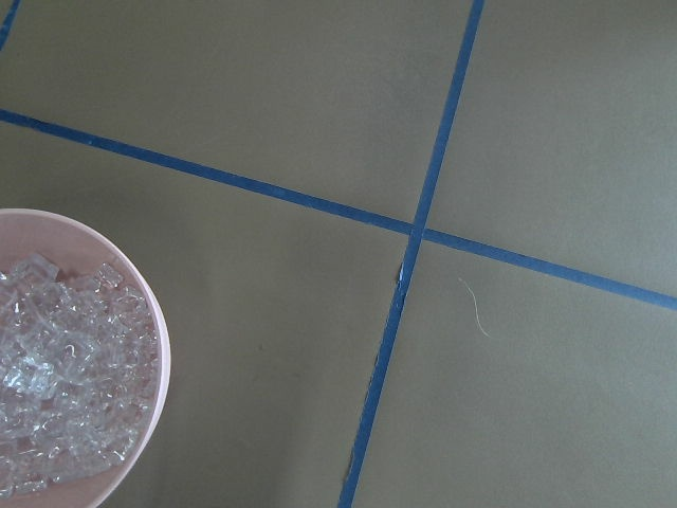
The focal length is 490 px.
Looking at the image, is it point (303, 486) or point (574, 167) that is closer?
point (303, 486)

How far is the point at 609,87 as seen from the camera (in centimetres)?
43.4

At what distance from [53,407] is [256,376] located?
140 mm

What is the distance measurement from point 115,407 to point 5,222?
5.62 inches

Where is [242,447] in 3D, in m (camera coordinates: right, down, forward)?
(-0.074, 0.149, 0.374)

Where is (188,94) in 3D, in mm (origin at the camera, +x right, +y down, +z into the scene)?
(-131, -137, 426)

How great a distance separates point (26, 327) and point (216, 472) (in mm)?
173

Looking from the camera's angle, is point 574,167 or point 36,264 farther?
point 574,167

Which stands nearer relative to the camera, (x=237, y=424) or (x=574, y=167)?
(x=237, y=424)

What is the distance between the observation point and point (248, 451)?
1.227 feet

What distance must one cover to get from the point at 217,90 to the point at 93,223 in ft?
0.505

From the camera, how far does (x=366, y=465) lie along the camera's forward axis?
0.374 metres

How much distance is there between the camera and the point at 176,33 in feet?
1.432

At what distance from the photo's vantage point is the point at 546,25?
0.444 metres

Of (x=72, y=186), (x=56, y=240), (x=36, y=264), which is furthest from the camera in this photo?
(x=72, y=186)

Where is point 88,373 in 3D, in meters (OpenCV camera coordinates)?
(-0.175, 0.084, 0.340)

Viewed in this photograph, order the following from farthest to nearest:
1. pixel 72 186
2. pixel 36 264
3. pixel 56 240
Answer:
1. pixel 72 186
2. pixel 36 264
3. pixel 56 240

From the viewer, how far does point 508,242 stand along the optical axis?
40.7 centimetres

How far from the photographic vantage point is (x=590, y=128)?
42.6 centimetres

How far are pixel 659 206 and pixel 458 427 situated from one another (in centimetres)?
25.3

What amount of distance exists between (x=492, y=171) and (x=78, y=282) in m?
0.339

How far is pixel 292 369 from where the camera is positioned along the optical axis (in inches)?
15.18

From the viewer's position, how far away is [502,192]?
41.5 cm
